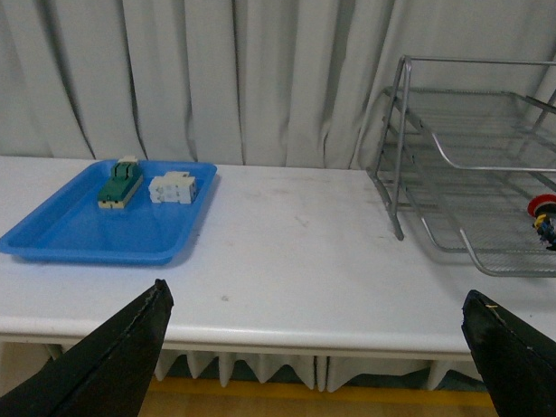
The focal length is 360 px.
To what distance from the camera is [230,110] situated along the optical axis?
73.0 centimetres

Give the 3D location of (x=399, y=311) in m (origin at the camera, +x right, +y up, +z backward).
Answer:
(0.151, -0.128, -0.447)

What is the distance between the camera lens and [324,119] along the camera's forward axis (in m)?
0.75

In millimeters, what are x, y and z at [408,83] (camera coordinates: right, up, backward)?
(198, 189, -546)

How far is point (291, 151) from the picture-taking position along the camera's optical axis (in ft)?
2.56

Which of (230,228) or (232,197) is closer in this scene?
(230,228)

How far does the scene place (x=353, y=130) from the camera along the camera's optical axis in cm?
75.1

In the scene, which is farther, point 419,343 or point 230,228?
point 230,228

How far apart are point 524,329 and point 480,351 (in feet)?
0.05

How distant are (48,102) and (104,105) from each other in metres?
0.11

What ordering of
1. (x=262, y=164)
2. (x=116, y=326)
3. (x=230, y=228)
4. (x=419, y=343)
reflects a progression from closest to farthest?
(x=116, y=326)
(x=419, y=343)
(x=230, y=228)
(x=262, y=164)

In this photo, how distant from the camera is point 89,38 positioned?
0.66 meters

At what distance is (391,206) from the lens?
623 millimetres

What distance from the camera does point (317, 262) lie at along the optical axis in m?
0.53

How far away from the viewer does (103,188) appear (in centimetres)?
63.9

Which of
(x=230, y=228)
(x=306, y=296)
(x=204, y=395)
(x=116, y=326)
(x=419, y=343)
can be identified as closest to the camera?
(x=116, y=326)

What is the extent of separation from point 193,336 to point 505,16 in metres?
0.73

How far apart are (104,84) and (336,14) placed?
45.9cm

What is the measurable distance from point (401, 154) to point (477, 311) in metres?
0.53

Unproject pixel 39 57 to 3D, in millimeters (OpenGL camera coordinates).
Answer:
(-444, 281, -668)

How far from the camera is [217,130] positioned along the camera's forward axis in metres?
0.76

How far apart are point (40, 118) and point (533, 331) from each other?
880mm

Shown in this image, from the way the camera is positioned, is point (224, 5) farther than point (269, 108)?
No
